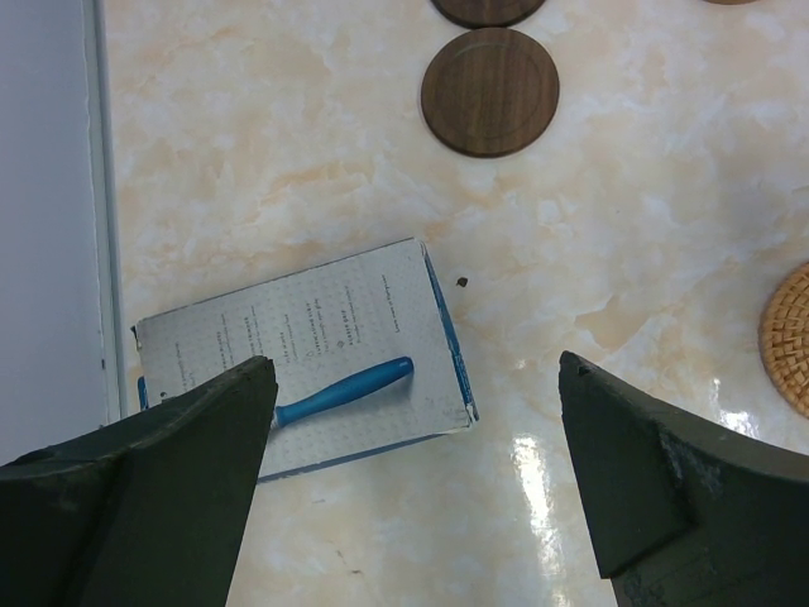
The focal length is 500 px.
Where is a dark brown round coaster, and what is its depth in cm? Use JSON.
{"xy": [489, 87], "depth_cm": 32.3}
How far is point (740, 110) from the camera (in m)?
0.30
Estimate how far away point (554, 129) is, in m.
0.32
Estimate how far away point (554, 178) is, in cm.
31.5
